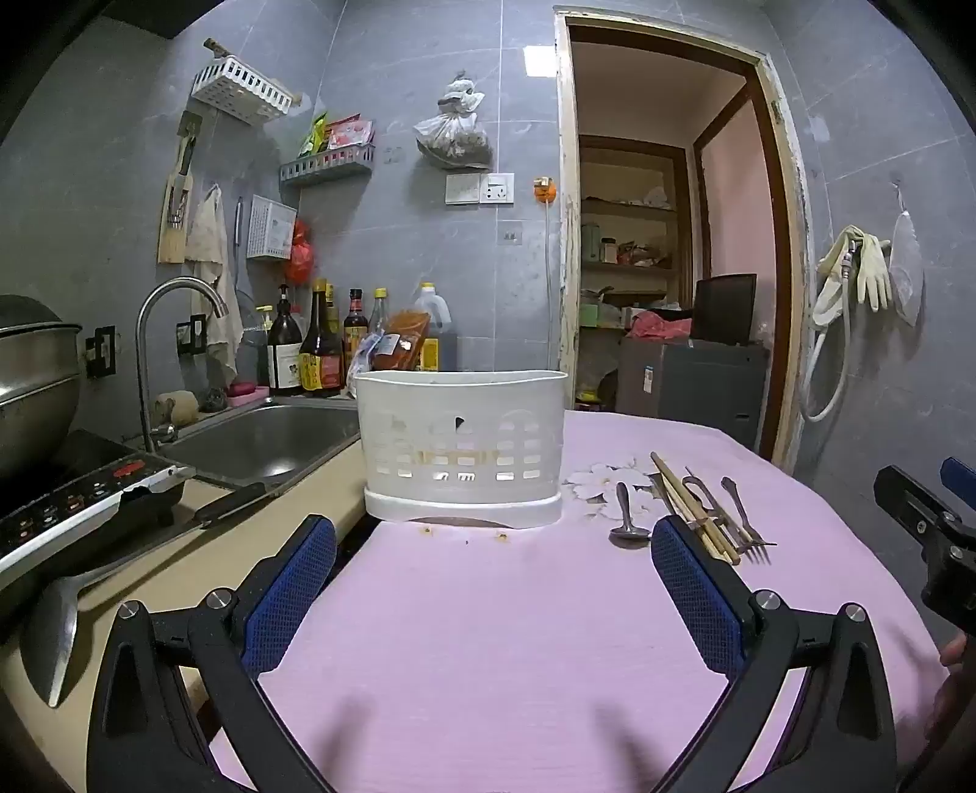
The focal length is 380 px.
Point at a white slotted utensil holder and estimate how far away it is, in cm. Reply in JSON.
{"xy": [464, 449], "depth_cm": 30.1}
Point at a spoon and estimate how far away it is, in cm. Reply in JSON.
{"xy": [627, 519], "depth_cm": 31.1}
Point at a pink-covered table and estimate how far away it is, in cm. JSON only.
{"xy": [488, 641], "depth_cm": 18.9}
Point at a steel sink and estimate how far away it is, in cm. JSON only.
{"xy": [269, 440], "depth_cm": 69.8}
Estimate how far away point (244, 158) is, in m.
0.604
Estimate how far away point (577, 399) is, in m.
2.061
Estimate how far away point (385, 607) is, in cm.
21.2
